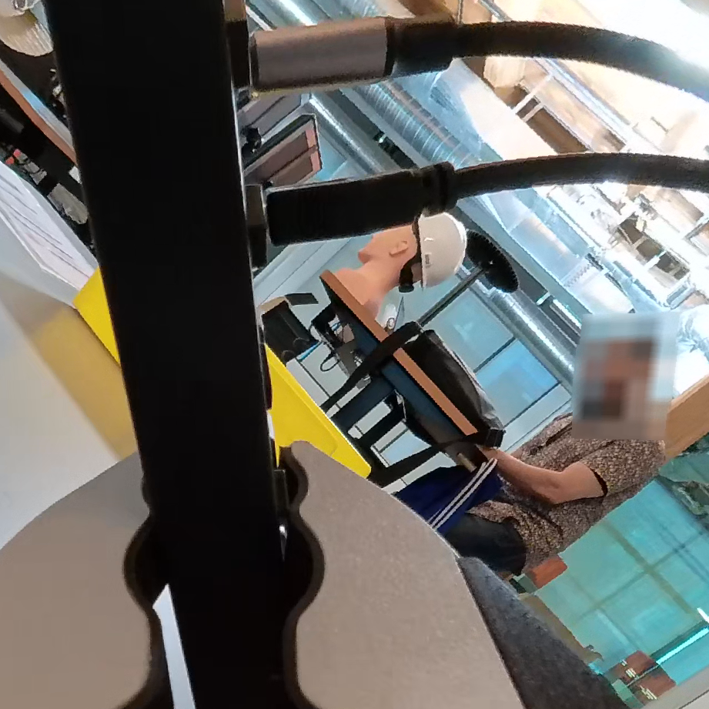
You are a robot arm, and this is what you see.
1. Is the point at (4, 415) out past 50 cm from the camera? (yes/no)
no
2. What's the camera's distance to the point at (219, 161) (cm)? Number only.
8.2
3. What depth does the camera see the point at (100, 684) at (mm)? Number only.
62
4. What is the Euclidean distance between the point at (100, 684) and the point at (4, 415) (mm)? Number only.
259
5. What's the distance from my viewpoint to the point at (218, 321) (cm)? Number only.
8.7
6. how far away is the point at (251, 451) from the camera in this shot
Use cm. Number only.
9.2
